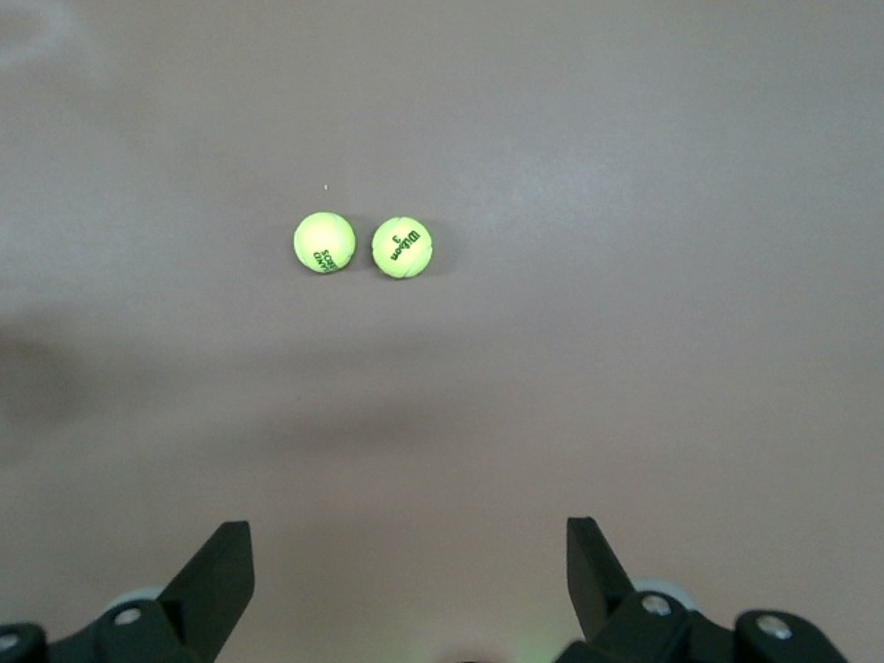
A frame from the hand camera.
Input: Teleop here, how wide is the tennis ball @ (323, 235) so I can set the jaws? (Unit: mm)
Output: About 66 millimeters, judging by the image.
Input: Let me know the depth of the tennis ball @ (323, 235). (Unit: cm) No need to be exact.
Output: 58 centimeters, roughly.
